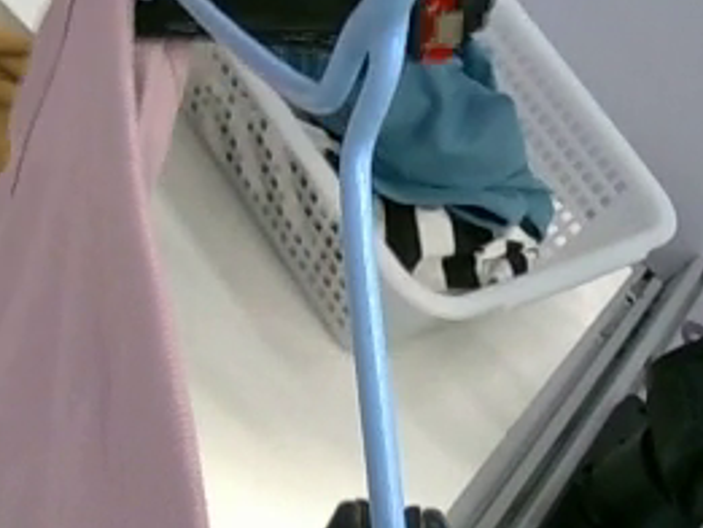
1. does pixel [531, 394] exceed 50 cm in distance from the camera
yep
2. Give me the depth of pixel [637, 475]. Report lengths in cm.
58.3 cm
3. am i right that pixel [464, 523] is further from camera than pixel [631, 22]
nope
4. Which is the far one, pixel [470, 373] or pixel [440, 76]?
pixel [470, 373]
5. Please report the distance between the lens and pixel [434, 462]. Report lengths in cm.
60.7 cm
